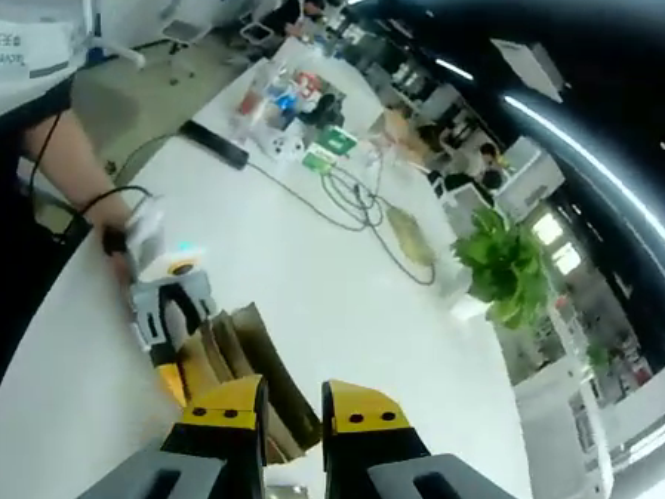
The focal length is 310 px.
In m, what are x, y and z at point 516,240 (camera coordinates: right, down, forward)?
(0.493, -0.017, 0.740)

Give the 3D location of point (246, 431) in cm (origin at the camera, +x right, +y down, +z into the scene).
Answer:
(-2.3, 5.1, 7.5)

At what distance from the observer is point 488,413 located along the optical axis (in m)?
0.687

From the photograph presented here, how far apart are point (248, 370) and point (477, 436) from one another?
67.7 centimetres

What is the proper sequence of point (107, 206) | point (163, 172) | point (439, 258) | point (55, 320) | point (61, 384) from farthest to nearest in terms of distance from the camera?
point (439, 258), point (163, 172), point (107, 206), point (55, 320), point (61, 384)

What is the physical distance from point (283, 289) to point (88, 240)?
12.11 inches

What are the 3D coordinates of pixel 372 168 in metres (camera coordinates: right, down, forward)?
(0.163, -0.323, 1.222)

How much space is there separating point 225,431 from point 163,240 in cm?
21.8

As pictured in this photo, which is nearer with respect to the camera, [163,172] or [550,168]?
[163,172]

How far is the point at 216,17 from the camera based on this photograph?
3.336 metres

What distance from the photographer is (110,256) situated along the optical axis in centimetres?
32.0

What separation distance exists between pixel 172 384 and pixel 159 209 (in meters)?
0.165

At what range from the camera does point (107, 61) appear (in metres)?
1.842

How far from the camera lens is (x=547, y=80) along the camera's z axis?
279.4 cm

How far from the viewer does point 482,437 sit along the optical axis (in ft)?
1.991

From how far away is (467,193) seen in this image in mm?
3042

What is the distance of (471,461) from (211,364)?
638 millimetres

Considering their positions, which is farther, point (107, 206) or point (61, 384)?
point (107, 206)

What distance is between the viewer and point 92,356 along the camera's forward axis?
9.57 inches

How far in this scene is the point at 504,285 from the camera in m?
0.722

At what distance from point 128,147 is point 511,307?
2.019 metres

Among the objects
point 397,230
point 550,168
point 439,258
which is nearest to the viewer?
point 397,230

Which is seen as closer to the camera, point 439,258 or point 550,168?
point 439,258
